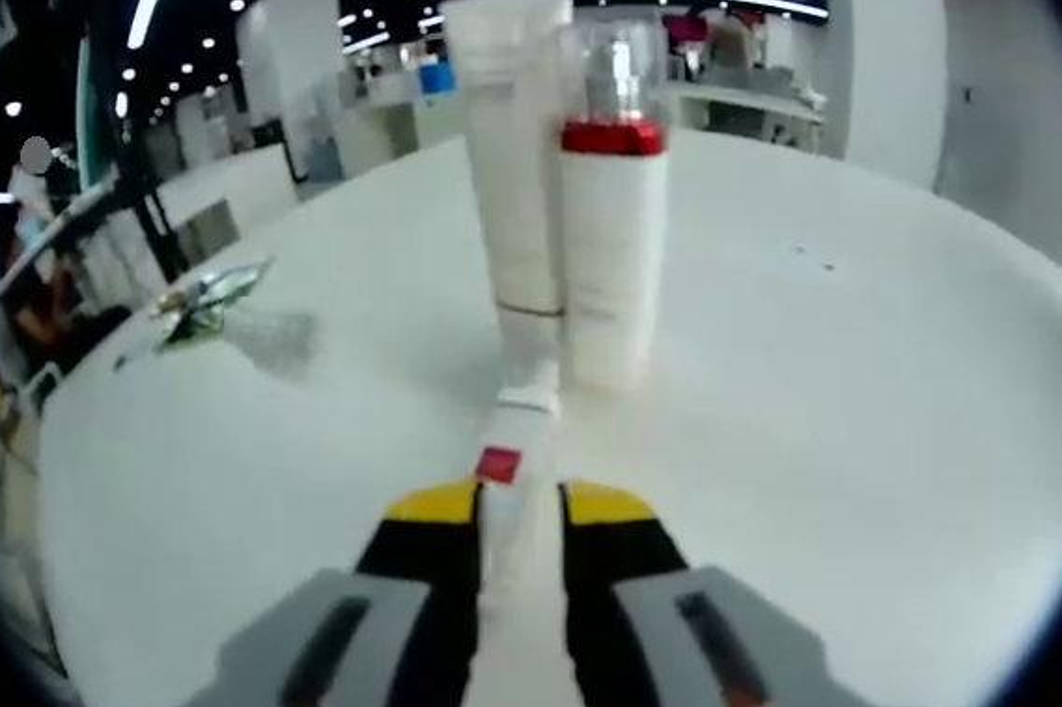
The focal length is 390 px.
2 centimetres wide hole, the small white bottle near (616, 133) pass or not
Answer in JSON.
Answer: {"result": false}
